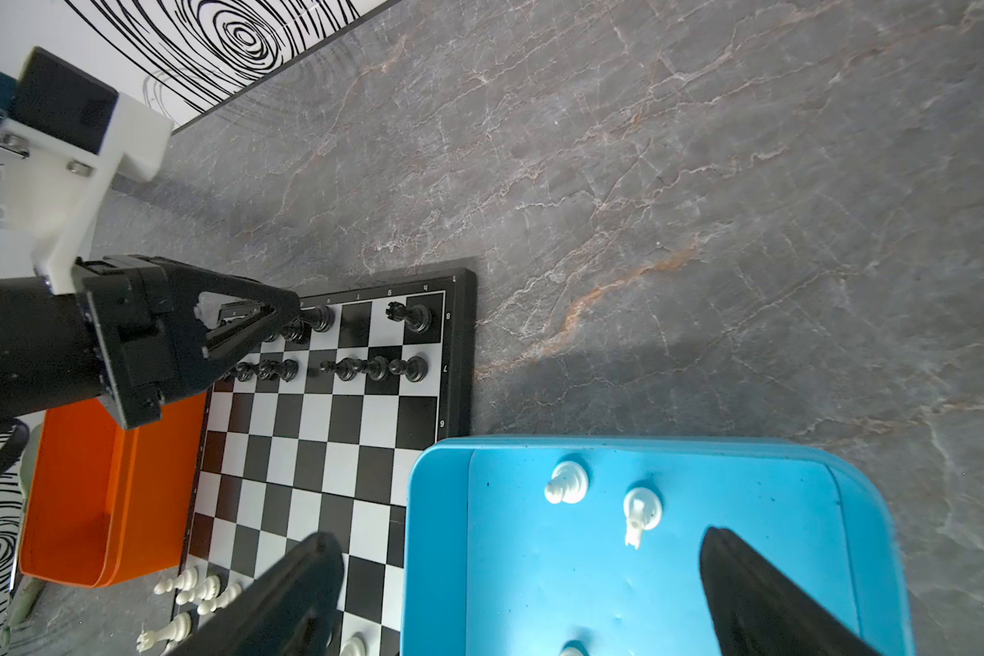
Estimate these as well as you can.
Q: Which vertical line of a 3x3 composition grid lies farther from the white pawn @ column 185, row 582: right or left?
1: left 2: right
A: 2: right
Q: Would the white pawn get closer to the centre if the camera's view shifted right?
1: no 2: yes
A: 1: no
